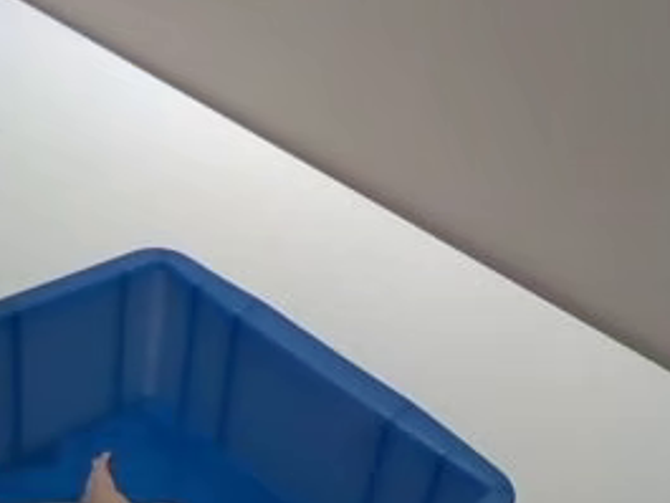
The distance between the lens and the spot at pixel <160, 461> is 391 mm.
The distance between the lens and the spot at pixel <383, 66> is 601 mm.
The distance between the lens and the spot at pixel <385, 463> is 341 mm.
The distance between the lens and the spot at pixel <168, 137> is 644 mm.
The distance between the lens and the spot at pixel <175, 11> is 704 mm.
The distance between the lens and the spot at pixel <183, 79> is 714 mm.
